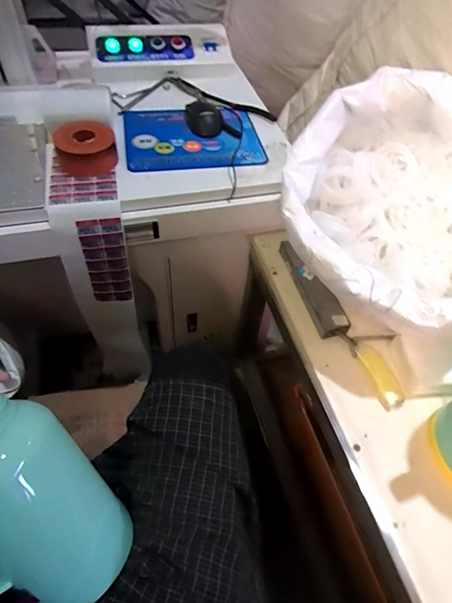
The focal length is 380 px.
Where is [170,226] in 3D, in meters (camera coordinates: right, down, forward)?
(-0.096, -0.132, 0.662)

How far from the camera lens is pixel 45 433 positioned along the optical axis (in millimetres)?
395

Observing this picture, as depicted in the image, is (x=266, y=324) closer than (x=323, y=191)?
No

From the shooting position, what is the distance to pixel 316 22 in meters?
1.08

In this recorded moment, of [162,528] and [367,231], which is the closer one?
[162,528]

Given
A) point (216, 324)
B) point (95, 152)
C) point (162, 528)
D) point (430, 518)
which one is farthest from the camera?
point (216, 324)

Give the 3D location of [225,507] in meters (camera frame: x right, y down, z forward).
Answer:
(0.000, 0.240, 0.442)

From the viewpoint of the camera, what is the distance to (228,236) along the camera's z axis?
0.73 meters

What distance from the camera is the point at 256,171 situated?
68.0 centimetres

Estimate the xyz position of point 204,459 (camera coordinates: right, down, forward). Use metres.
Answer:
(-0.025, 0.189, 0.452)

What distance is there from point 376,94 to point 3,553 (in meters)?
0.72

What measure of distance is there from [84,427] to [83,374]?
1.024ft

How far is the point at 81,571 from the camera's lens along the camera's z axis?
40.0 centimetres

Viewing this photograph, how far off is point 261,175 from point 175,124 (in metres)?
0.23

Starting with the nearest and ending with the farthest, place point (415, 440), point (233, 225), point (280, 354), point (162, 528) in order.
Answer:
point (162, 528) < point (415, 440) < point (233, 225) < point (280, 354)

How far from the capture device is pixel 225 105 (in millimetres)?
798

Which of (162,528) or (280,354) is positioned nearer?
(162,528)

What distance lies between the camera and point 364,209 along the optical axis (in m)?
0.57

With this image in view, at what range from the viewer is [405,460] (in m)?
0.51

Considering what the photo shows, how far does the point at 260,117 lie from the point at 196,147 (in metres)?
0.18

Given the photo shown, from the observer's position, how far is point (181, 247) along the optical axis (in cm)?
71.9

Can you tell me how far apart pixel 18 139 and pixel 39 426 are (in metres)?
0.55

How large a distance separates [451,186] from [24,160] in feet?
2.30
